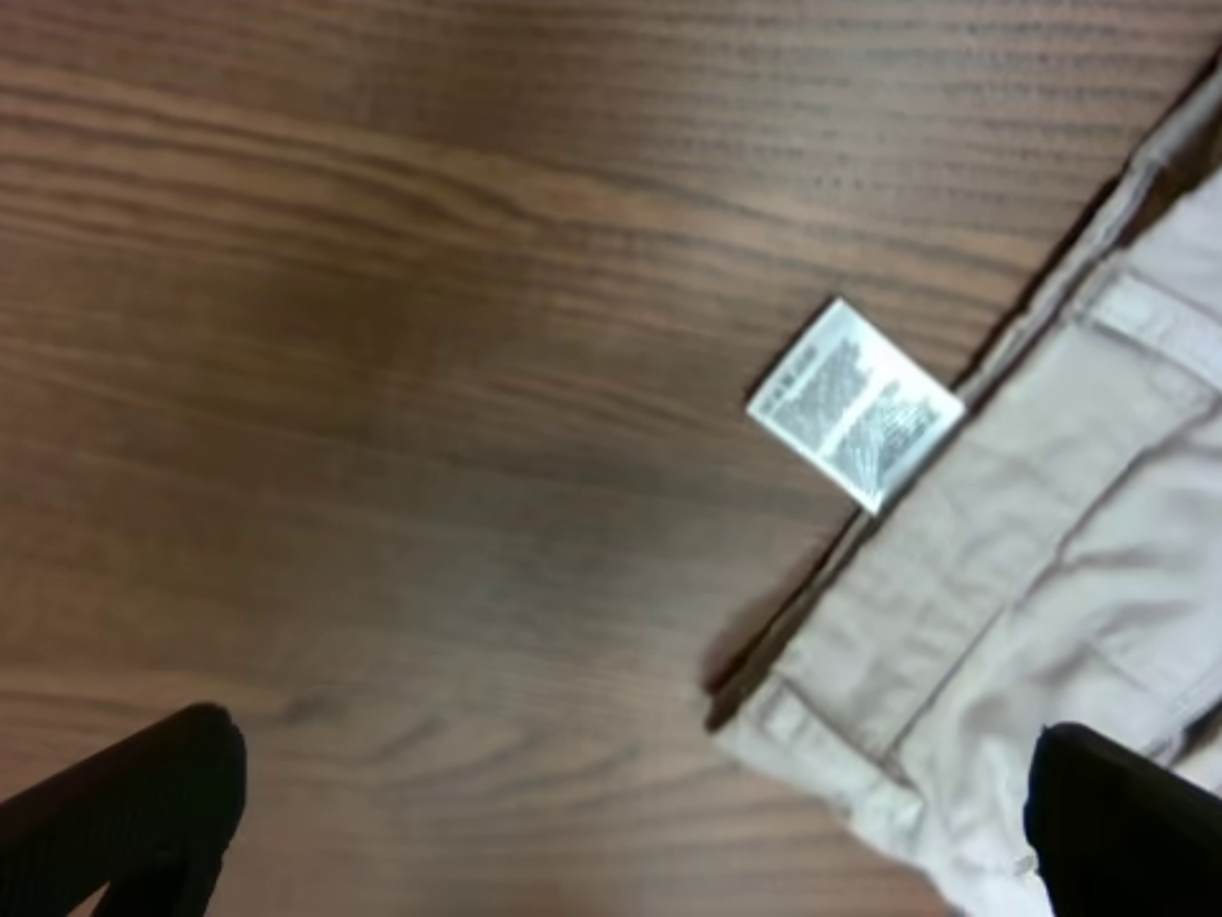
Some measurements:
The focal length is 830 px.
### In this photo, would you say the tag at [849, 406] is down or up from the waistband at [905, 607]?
up

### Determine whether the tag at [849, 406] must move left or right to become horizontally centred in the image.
left

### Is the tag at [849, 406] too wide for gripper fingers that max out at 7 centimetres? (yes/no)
no

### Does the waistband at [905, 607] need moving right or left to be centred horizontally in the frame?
left

